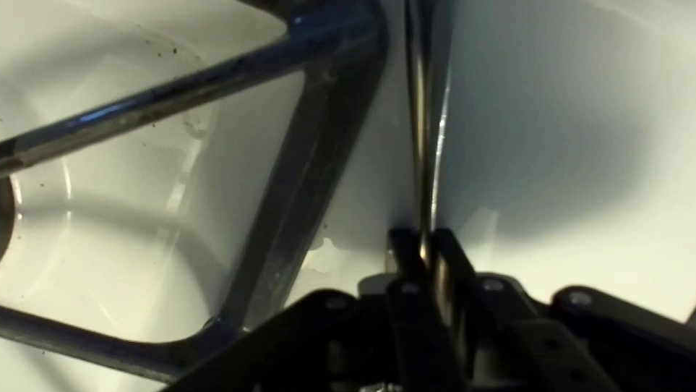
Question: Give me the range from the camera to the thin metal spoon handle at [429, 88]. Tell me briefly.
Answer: Approximately 15.3cm.

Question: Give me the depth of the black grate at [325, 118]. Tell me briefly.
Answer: Roughly 15.5cm.

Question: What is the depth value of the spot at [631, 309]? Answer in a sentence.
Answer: The camera is 11.8cm from the spot at [631, 309].

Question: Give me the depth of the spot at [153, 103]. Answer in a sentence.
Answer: It's 12.4cm away.

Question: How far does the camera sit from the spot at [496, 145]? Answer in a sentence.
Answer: It's about 16.6cm away.

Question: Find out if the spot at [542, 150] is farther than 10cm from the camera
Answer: Yes.

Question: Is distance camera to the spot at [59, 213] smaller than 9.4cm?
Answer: No.

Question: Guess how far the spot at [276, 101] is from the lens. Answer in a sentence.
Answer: I'd say 16.9cm.

